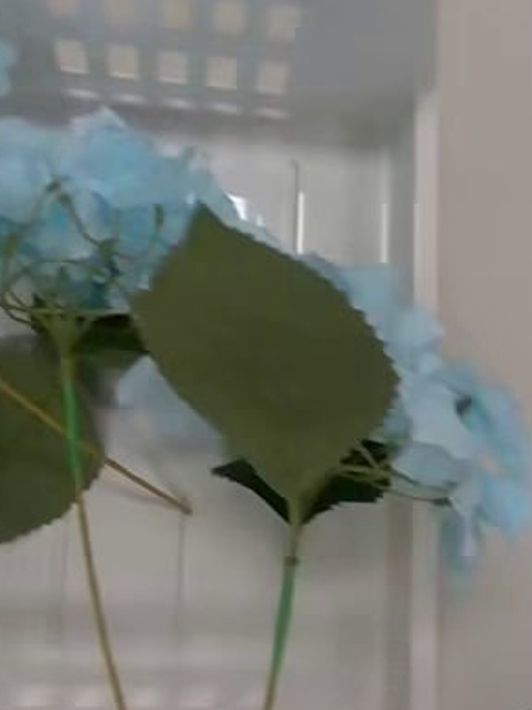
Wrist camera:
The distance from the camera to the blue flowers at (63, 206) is 29.0 cm.
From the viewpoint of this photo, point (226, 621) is 34.7 cm away.
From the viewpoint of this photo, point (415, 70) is 36.6 cm away.
